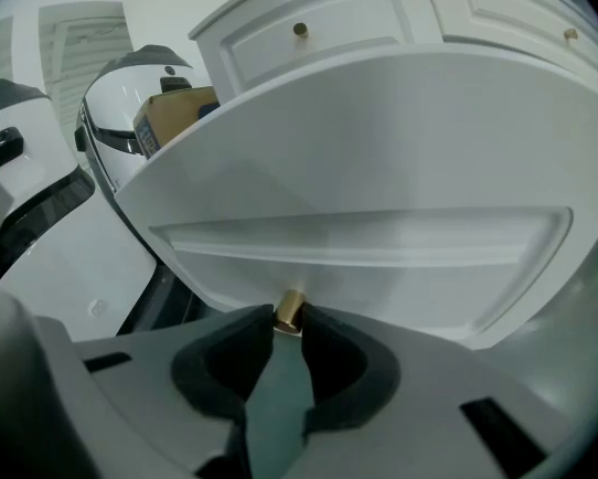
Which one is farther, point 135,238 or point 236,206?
point 135,238

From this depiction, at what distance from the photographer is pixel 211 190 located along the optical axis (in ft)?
0.281

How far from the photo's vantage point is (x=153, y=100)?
20.1 cm

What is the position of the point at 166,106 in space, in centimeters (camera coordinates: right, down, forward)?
(-28.3, -28.1, 22.7)

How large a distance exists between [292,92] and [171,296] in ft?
2.206

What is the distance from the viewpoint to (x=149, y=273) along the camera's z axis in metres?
0.464

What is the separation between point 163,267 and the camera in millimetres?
527

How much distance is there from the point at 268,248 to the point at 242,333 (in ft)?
0.172

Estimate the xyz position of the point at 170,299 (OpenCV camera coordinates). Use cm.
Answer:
(-44.1, 21.9, 47.4)

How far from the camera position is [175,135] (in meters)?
0.271

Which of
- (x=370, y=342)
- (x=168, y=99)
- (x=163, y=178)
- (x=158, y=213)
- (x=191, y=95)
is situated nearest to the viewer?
(x=370, y=342)

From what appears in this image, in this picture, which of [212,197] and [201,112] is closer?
[212,197]

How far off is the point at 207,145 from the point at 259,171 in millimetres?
31

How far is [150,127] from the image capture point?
0.232 meters

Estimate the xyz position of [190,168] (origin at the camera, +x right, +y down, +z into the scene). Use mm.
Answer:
(-62, -40, 79)

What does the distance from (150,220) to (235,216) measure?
99 mm

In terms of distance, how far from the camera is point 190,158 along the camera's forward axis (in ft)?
0.246

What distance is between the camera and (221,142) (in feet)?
0.216

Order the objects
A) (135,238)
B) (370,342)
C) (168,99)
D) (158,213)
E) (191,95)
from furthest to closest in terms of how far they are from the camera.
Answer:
(135,238) → (191,95) → (168,99) → (158,213) → (370,342)

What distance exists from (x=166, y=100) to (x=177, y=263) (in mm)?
366

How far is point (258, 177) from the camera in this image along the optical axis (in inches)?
2.90

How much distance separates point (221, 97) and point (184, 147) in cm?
27.9
